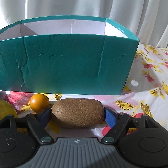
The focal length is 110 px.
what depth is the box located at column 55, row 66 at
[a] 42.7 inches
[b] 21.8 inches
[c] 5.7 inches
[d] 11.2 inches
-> [c] 5.7 inches
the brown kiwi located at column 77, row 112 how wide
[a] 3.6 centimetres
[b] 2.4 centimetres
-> [a] 3.6 centimetres
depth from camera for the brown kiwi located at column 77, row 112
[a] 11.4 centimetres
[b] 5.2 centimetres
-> [a] 11.4 centimetres
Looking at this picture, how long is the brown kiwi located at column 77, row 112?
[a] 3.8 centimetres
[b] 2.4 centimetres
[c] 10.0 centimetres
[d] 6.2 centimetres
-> [d] 6.2 centimetres
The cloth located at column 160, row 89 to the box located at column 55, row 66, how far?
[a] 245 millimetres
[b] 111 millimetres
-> [a] 245 millimetres
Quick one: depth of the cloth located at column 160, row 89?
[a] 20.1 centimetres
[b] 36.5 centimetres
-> [a] 20.1 centimetres
